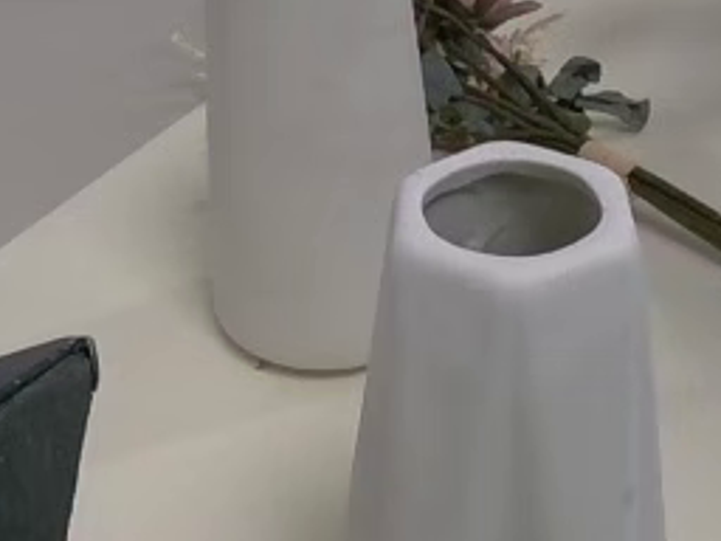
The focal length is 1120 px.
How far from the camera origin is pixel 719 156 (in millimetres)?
455

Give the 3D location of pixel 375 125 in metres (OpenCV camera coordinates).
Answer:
(0.004, -0.042, 0.321)

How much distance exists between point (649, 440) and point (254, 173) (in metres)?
0.155

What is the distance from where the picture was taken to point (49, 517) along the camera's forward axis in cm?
8.8

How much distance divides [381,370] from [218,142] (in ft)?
0.503

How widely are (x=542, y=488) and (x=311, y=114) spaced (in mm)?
152

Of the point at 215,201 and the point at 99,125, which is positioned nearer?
the point at 215,201

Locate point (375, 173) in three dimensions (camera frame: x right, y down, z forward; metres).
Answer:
(0.004, -0.028, 0.328)

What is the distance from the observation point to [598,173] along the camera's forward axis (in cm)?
19.2

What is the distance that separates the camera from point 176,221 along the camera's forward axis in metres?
0.438

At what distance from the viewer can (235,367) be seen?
36.6 cm

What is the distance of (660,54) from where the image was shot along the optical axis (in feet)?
1.729

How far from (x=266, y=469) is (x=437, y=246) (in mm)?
167

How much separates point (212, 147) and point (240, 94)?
0.027 m

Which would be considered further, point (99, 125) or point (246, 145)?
point (99, 125)

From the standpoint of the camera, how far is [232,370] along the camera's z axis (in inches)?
14.35

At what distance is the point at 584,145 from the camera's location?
456mm

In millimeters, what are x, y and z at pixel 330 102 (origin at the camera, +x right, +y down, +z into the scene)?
(-8, -47, 311)

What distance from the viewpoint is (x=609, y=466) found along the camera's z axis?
199mm

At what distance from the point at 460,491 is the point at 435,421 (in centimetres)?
1.4
